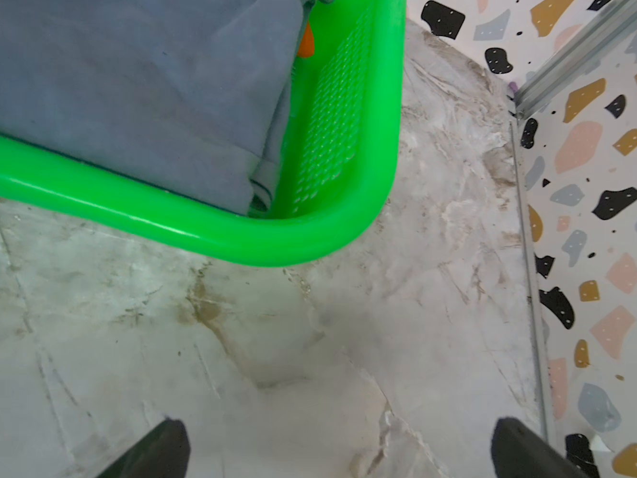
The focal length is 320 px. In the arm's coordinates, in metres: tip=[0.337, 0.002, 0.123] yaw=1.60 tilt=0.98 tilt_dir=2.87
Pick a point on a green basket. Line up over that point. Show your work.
Green basket: at (347, 84)
Spot straight below the gripper: (268, 426)
Offset right in the image: about 0.016 m
Offset up in the image: about 0.189 m
Image right, in the arm's axes = (cos(yaw), sin(yaw)) = (cos(1.60), sin(1.60)) = (-0.029, 1.000)
Image up, in the arm's axes = (-sin(yaw), cos(yaw)) = (-1.000, -0.029)
Move = offset right * image right + offset up * image up = 0.016 * (-0.029, 1.000) + 0.189 * (-1.000, -0.029) = (-0.189, 0.011) m
Goal = tip + move = (0.337, 0.002) + (-0.189, 0.011) = (0.148, 0.013) m
Length of the move = sqrt((-0.189)^2 + 0.011^2) = 0.189 m
Lined up to begin with (within 0.02 m)? 0.189 >= 0.02, so no
